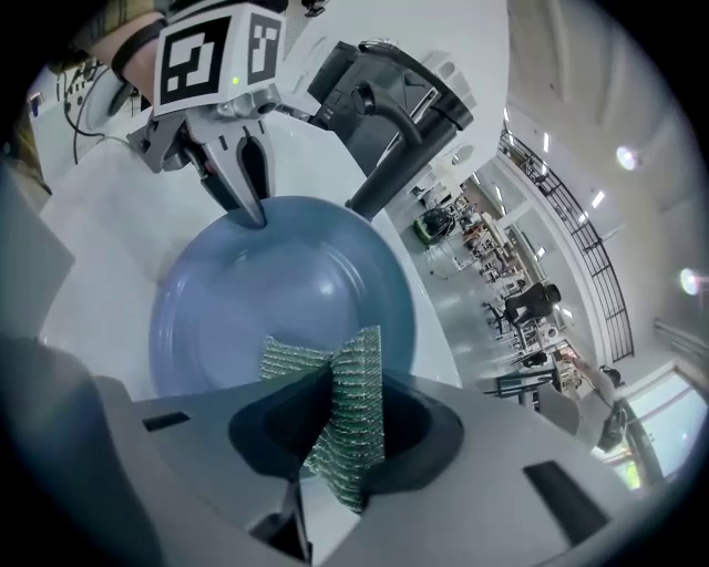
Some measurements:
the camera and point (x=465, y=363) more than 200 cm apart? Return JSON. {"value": false}
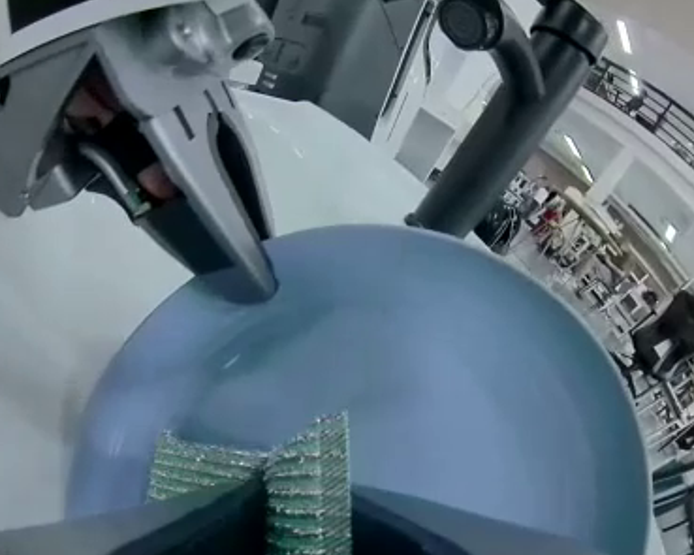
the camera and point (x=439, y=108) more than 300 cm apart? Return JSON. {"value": false}
